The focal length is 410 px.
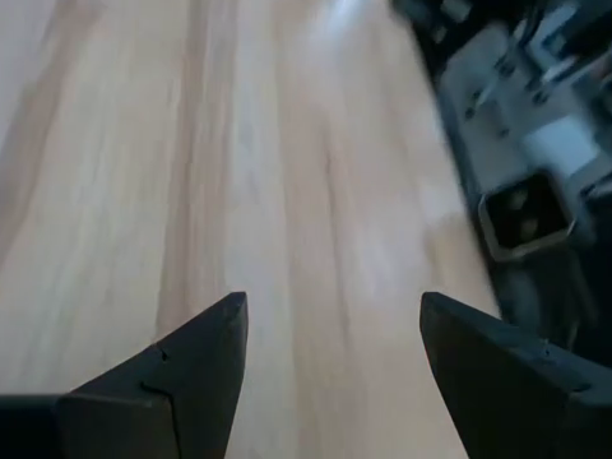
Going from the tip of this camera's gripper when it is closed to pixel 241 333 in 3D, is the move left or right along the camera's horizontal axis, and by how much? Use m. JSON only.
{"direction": "left", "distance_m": 0.023}

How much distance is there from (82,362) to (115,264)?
29mm

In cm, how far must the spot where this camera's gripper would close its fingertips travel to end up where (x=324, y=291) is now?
5.5

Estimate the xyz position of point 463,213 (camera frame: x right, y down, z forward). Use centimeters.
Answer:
(10.2, -1.0, 27.0)

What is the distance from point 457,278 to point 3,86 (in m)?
0.217

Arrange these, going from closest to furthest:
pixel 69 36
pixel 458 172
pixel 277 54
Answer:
pixel 69 36
pixel 277 54
pixel 458 172

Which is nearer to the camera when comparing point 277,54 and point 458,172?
point 277,54

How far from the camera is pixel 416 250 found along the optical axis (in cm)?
21.7

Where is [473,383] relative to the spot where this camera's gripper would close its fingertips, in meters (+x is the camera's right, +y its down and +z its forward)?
(0.025, 0.010, -0.029)

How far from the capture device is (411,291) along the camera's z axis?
7.82 inches

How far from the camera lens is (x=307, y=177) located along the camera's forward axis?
7.55 inches

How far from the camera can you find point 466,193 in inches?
10.89

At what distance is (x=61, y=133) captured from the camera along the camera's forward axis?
0.129 m

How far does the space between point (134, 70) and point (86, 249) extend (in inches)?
3.18

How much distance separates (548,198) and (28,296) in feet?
0.759

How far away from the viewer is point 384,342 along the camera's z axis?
0.171 meters

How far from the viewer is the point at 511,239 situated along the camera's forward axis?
229 millimetres

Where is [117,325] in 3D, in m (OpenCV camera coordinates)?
(-0.052, 0.027, 0.112)

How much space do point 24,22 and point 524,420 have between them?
18.3 centimetres

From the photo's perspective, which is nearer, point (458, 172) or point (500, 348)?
point (500, 348)

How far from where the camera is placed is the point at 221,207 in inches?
6.03

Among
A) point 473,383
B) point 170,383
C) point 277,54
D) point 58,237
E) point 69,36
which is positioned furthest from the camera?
point 277,54

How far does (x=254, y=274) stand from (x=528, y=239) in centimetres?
15.8

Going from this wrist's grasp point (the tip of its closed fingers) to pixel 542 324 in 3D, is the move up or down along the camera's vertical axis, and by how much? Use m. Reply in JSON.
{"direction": "down", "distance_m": 0.031}

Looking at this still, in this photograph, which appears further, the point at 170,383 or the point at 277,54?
the point at 277,54

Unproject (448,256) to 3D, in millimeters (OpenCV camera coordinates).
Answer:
(80, 15, 234)

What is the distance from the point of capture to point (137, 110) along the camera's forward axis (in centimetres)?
15.2
